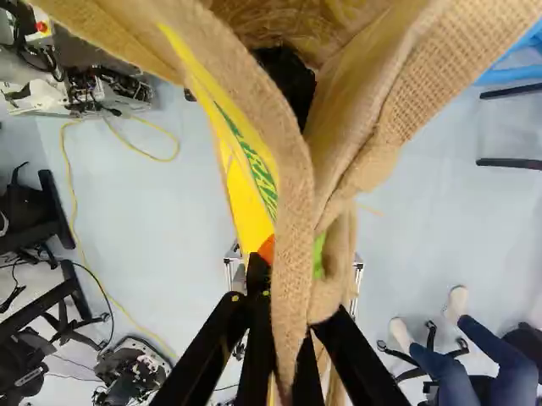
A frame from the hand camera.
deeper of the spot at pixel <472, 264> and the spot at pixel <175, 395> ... the spot at pixel <472, 264>
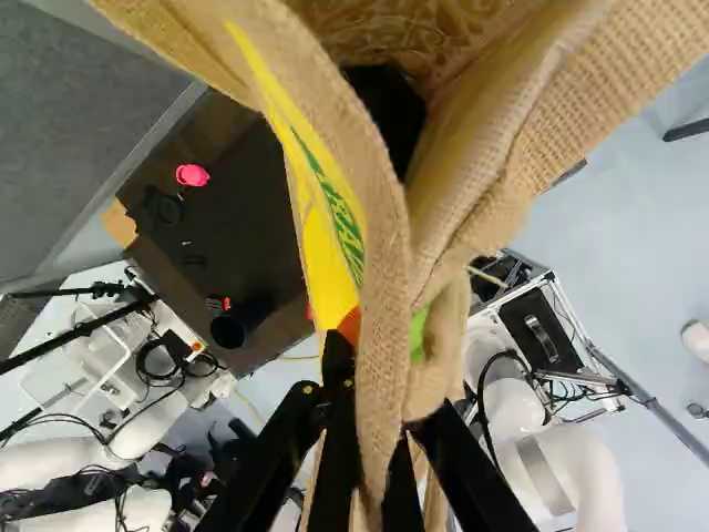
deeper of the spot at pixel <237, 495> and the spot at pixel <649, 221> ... the spot at pixel <649, 221>
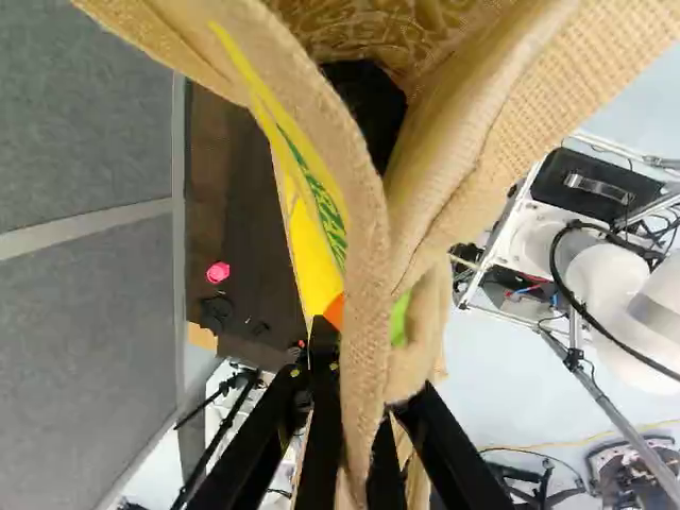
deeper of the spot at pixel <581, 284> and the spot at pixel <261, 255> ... the spot at pixel <261, 255>
